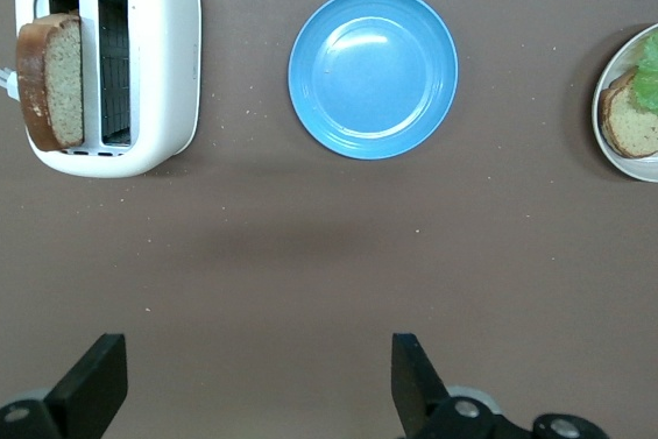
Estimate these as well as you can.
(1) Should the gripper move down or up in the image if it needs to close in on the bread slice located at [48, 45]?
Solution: Up
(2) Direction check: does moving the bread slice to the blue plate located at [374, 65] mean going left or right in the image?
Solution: Right
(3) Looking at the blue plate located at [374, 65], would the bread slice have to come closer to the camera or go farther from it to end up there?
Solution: Farther
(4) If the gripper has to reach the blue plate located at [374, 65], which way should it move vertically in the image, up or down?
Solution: Up
